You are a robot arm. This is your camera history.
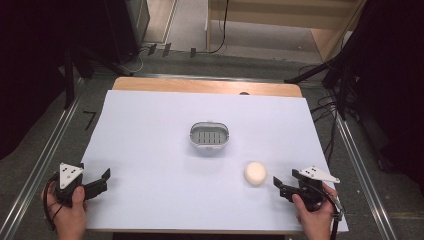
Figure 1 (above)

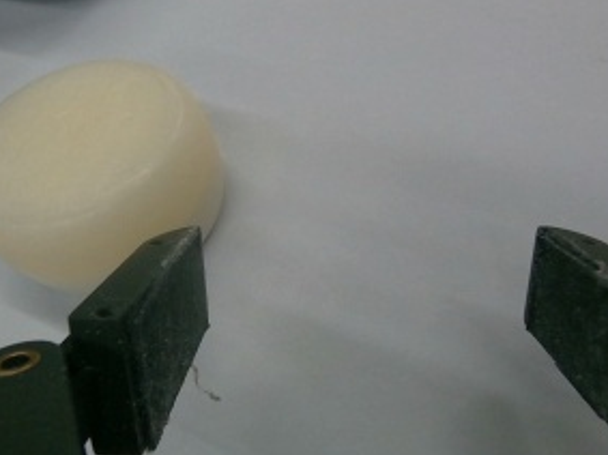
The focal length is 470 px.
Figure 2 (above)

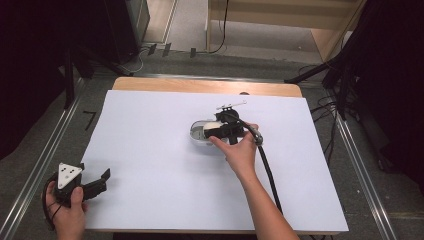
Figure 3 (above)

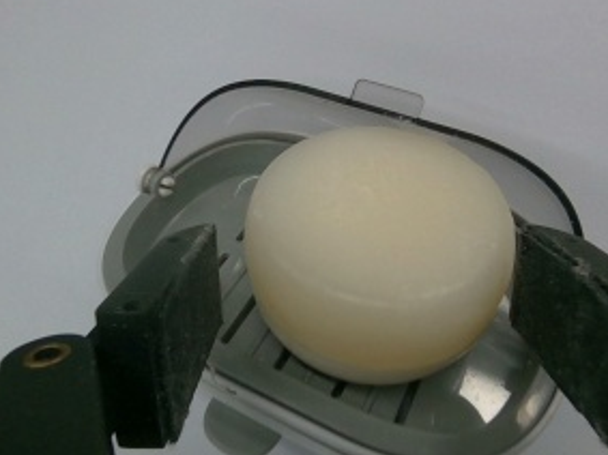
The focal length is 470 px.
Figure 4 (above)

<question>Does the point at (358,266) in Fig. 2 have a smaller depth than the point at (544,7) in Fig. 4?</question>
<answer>Yes.</answer>
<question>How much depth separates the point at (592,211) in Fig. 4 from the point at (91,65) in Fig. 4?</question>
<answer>Roughly 0.083 m.</answer>
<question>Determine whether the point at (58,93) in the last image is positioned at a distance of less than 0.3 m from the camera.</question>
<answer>Yes.</answer>
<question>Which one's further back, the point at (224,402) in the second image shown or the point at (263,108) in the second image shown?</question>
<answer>The point at (263,108) in the second image shown.</answer>
